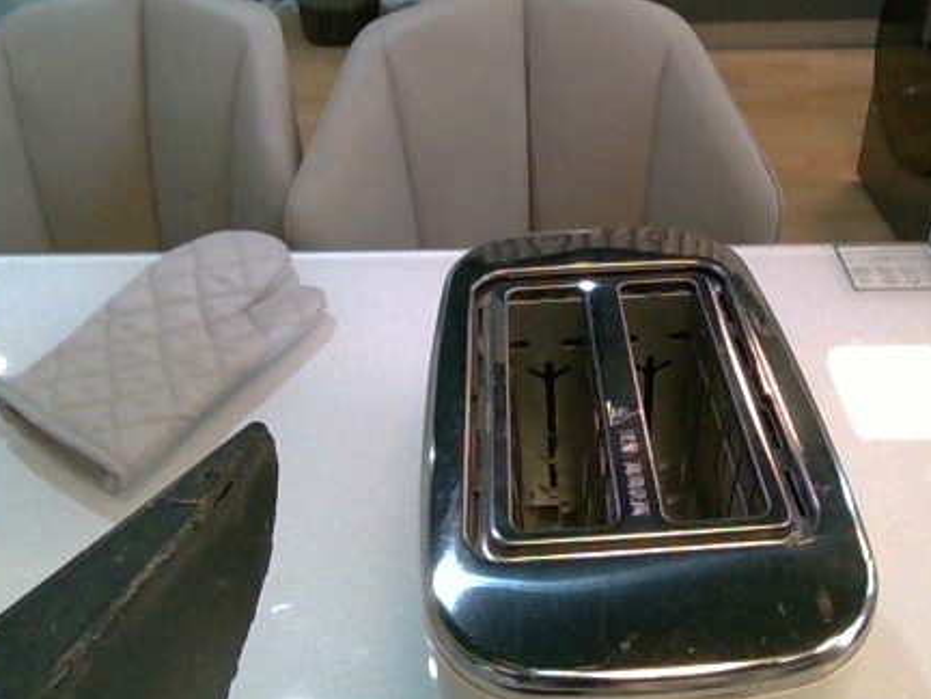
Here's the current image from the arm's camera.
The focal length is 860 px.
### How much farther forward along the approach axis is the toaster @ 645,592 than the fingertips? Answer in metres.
about 0.111 m

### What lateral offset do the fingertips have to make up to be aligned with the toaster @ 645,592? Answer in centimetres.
2.0 cm right

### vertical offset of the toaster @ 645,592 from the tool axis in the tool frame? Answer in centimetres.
15.9 cm down

